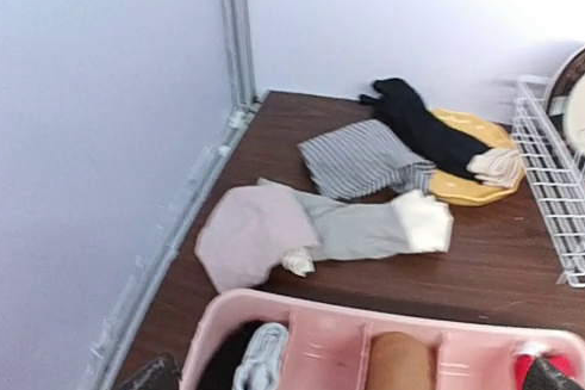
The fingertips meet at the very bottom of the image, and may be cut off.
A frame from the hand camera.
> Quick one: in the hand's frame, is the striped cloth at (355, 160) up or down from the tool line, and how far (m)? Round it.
down 0.10 m
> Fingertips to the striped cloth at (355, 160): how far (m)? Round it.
0.40 m
